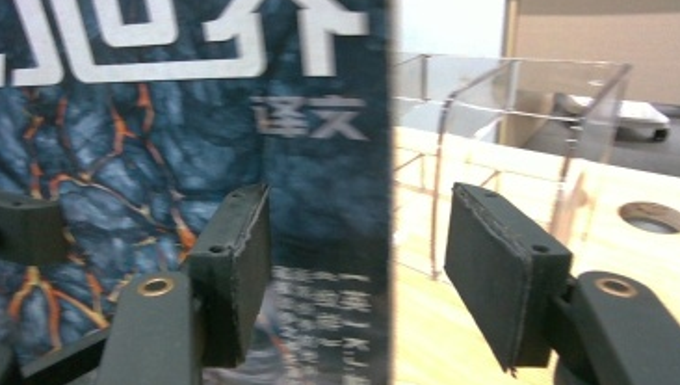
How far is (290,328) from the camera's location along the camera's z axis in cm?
13.4

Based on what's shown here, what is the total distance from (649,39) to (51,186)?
1.51 m

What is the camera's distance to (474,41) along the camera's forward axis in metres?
1.49

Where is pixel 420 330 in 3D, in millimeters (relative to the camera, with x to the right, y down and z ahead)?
(55, 94, 279)

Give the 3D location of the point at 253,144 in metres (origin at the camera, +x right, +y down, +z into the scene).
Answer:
(-0.024, -0.013, 0.111)

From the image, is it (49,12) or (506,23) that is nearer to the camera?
(49,12)

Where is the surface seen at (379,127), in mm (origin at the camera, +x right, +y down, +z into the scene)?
(10, -17, 103)

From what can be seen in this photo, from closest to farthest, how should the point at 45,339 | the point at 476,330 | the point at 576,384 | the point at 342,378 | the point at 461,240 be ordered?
the point at 576,384 < the point at 461,240 < the point at 342,378 < the point at 45,339 < the point at 476,330

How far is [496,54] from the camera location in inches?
57.18

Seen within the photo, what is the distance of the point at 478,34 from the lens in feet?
4.82

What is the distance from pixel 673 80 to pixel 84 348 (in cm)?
155.6

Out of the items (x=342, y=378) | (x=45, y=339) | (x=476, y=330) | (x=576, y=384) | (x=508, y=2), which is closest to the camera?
(x=576, y=384)

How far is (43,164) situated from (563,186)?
0.22 meters

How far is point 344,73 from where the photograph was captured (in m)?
0.10

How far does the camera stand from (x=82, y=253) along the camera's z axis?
138mm

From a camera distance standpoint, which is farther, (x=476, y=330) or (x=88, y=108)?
(x=476, y=330)

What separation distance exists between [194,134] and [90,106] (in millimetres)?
33

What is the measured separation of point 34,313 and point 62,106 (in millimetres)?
93

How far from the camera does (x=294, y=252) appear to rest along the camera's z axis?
0.400 feet

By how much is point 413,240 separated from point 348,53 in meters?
0.28

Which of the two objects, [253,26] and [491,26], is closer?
[253,26]

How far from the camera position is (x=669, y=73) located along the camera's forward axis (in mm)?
1192

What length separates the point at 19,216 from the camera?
12.1 cm
